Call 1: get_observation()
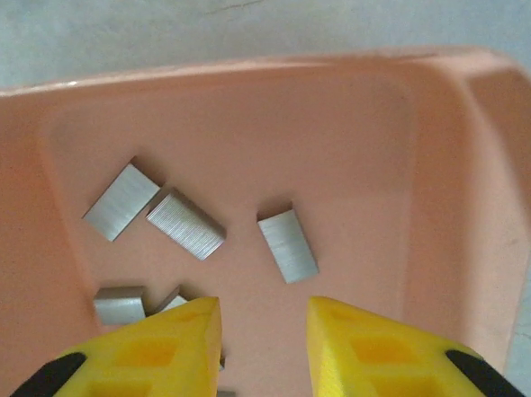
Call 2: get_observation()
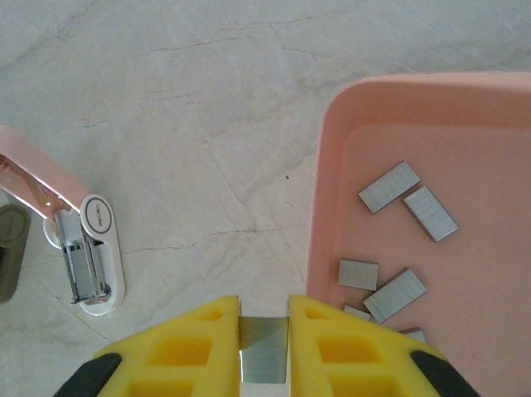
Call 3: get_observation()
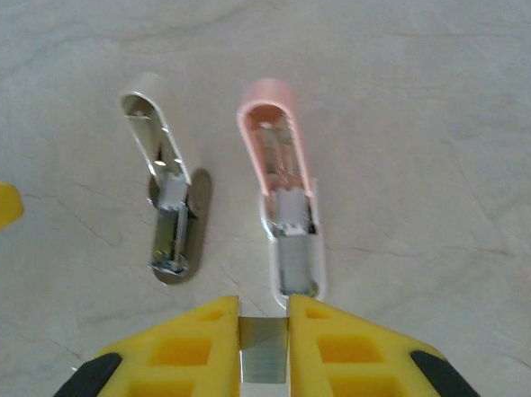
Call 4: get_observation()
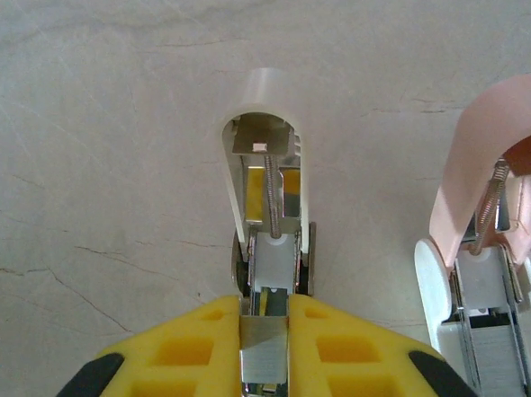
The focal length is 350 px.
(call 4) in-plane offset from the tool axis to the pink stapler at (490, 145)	Right by 4.7 cm, then up by 4.7 cm.
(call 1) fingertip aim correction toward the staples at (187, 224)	Left by 2.4 cm, then up by 1.0 cm.
